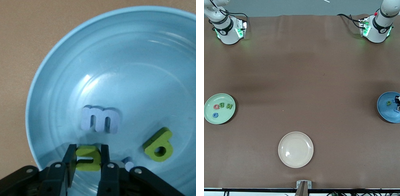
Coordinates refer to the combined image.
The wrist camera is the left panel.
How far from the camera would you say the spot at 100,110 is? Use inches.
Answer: 6.0 inches
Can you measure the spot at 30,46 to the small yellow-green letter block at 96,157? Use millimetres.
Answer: 126 millimetres
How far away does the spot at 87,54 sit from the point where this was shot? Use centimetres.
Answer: 14.3 centimetres
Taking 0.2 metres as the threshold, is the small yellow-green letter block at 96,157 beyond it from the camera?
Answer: no
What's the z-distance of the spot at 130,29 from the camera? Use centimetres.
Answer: 13.1 centimetres
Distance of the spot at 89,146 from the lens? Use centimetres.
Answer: 15.5 centimetres
